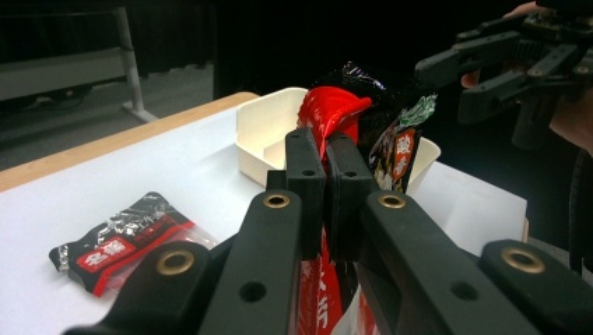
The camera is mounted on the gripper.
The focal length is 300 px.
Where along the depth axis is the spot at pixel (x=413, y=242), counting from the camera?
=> 6.1 centimetres
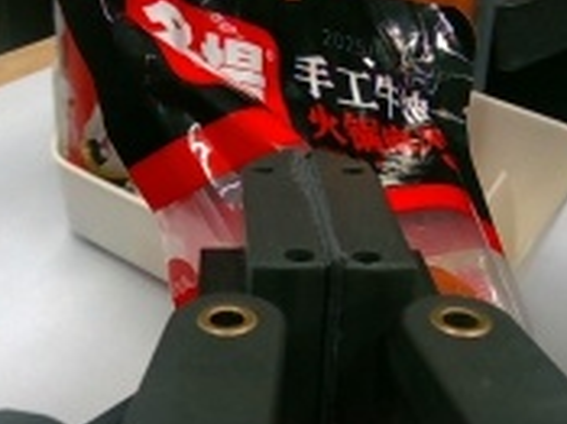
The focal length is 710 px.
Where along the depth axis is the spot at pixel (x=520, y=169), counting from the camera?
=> 35.6 centimetres
